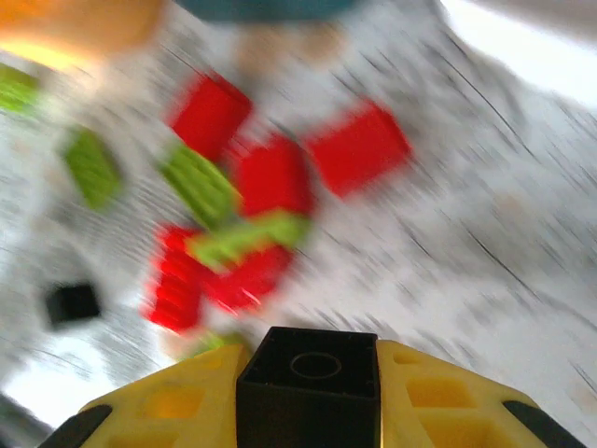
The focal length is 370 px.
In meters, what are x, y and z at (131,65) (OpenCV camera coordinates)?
(-0.131, -0.121, 0.277)

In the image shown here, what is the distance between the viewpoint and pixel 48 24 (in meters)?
0.224

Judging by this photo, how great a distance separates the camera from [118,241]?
27.0 centimetres

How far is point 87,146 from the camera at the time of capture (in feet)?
0.894

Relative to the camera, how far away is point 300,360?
7.7 centimetres

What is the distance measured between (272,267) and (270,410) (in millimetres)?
121

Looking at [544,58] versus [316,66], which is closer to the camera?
[544,58]

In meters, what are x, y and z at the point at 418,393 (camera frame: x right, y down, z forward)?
(0.022, 0.032, 0.068)

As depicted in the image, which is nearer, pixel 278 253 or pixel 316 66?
pixel 278 253

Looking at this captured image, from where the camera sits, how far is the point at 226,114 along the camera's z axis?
0.685ft

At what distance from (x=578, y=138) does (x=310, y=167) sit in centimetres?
13.0

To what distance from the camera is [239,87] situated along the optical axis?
0.236m

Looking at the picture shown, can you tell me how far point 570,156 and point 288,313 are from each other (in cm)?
16.1

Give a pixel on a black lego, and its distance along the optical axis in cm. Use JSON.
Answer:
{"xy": [316, 393], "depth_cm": 6.3}

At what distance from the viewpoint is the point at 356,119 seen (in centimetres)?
17.1

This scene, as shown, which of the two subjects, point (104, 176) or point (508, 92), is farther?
point (104, 176)

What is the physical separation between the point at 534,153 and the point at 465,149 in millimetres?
30

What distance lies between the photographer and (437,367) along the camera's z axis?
7.5cm
